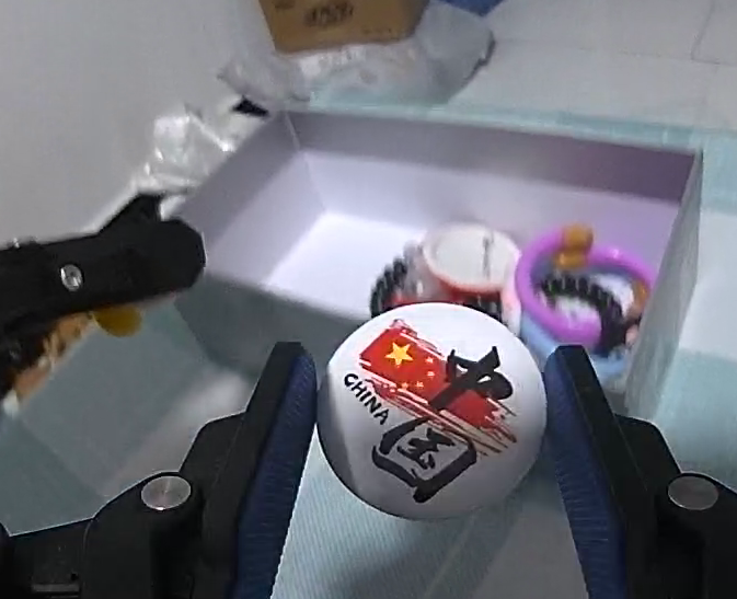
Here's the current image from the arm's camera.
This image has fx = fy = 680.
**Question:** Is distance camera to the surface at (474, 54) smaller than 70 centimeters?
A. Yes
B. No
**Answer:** B.

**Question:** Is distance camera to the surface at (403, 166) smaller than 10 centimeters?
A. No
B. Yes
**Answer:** A.

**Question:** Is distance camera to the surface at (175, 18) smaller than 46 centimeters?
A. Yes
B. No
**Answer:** B.

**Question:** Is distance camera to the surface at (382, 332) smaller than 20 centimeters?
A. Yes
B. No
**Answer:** A.

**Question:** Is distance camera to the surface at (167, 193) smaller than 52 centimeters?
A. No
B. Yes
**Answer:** A.

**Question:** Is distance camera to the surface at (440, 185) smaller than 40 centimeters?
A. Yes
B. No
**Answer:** A.

